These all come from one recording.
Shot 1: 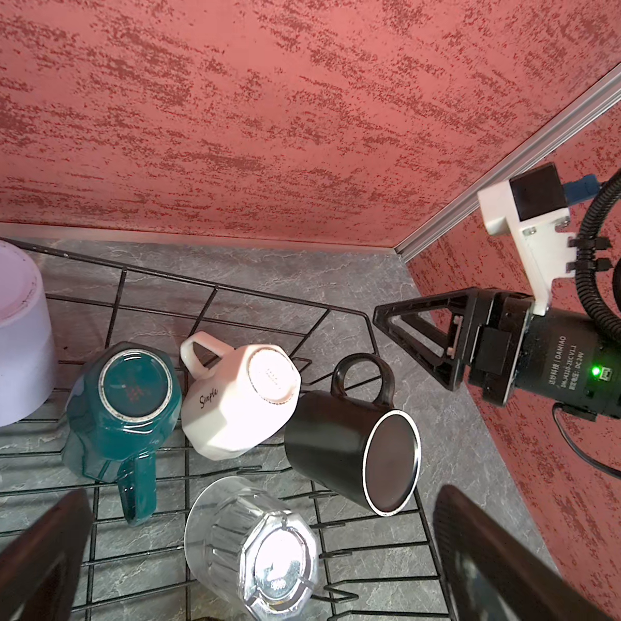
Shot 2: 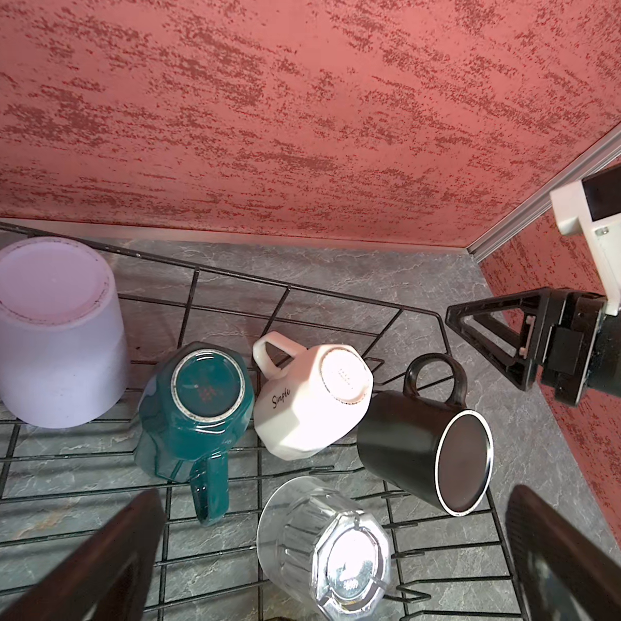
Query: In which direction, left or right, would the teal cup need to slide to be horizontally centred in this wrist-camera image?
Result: right
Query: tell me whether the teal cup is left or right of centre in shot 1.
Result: left
